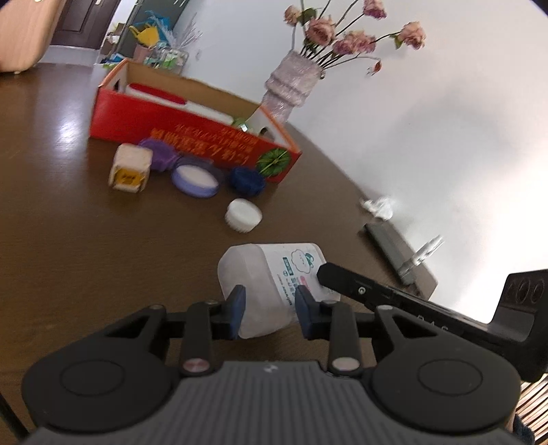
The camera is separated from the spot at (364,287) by 14.8 centimeters.
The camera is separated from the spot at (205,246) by 25.1 centimeters.
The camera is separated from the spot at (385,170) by 71.0 centimeters.
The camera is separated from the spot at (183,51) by 178.4 centimeters.
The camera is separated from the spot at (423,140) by 61.4 centimeters.
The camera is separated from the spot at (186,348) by 6.6 centimeters.
